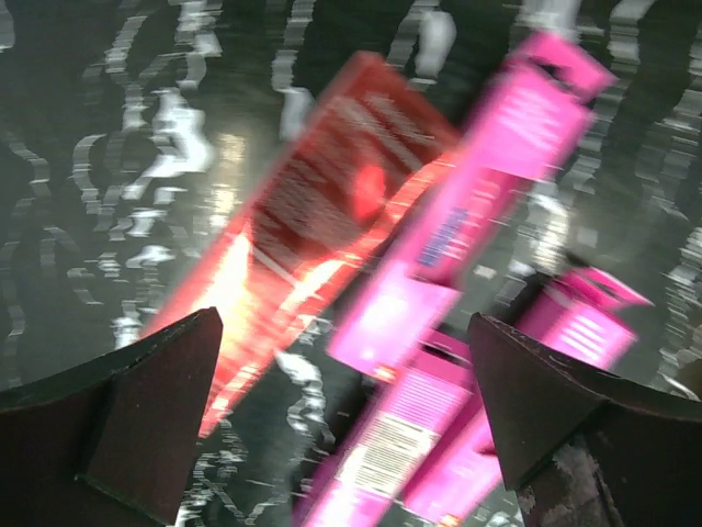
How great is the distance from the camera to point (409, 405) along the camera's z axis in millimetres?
228

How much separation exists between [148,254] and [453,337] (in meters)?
0.178

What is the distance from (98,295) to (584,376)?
239 millimetres

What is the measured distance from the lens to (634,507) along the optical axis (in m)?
0.068

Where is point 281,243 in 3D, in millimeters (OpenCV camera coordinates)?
(-31, -11, 188)

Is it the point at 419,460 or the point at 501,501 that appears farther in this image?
the point at 501,501

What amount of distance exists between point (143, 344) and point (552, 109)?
179 millimetres

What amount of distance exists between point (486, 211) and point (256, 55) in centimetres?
13.2

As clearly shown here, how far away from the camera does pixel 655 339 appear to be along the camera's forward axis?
26.1cm

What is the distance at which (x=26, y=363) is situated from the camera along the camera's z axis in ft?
0.811

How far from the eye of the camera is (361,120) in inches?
6.82

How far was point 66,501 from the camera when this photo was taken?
0.228ft

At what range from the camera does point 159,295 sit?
0.236m

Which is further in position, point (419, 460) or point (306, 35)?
point (419, 460)

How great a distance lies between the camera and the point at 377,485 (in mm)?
247

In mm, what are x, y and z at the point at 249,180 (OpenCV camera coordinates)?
(-52, -44, 217)

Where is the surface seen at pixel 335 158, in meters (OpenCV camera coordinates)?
(-0.007, -0.045, 0.177)

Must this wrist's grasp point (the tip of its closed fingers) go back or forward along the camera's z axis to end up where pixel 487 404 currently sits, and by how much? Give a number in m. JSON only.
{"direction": "back", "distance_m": 0.018}

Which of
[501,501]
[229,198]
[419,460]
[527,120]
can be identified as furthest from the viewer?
[501,501]

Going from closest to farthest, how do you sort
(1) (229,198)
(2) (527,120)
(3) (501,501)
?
1. (2) (527,120)
2. (1) (229,198)
3. (3) (501,501)

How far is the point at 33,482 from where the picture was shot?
61 mm

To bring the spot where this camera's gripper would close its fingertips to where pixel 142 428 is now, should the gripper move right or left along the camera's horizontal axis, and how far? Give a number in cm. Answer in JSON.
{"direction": "left", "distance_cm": 4.4}

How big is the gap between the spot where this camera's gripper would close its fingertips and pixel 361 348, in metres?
0.071

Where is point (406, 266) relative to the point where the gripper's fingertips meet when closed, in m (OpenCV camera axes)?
(0.027, -0.020, 0.053)

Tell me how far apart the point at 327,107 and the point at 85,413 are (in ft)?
0.454

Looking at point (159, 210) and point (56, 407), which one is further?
point (159, 210)

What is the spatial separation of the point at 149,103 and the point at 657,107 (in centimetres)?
25.2
